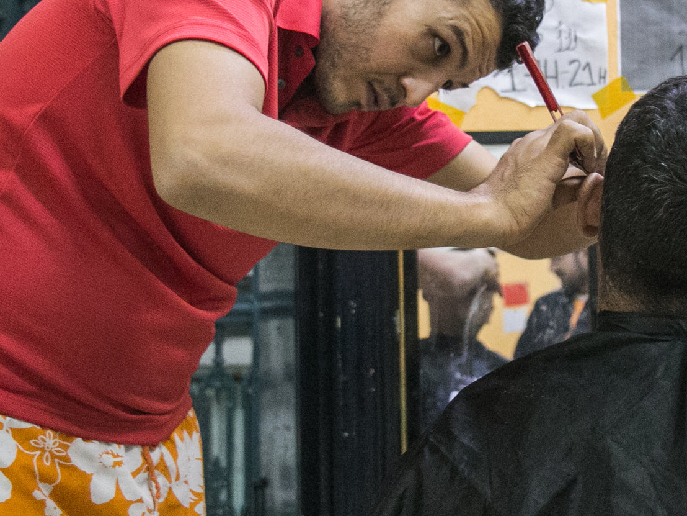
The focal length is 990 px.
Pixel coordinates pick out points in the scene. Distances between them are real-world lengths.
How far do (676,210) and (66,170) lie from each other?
0.65 m

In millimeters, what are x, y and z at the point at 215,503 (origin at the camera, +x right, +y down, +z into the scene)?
(-433, 842, 3560)

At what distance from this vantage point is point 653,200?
3.26 ft

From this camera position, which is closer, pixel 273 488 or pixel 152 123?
pixel 152 123

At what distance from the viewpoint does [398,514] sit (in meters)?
1.09

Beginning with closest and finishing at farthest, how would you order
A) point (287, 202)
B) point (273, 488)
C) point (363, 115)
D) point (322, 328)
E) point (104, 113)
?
point (287, 202) → point (104, 113) → point (363, 115) → point (322, 328) → point (273, 488)

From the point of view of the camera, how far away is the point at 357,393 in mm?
1732

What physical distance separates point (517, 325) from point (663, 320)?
0.76 metres

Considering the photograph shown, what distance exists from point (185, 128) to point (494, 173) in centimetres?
37

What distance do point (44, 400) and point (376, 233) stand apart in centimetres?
44

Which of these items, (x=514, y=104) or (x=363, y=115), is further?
(x=514, y=104)

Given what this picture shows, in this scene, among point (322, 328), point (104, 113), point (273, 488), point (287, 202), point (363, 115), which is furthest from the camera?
point (273, 488)

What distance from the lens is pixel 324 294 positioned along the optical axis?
1743 millimetres

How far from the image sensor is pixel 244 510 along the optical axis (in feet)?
10.8

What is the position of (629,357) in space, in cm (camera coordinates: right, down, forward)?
(30, 10, 103)

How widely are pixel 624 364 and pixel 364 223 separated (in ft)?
1.07

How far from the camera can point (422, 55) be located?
1.13 metres

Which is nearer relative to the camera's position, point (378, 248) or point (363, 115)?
point (378, 248)

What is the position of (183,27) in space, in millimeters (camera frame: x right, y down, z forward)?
(-144, -209, 907)

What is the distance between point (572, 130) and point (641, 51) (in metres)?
0.77

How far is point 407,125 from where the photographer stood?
55.8 inches

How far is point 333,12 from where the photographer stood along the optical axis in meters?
1.17

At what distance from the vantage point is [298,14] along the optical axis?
3.68ft
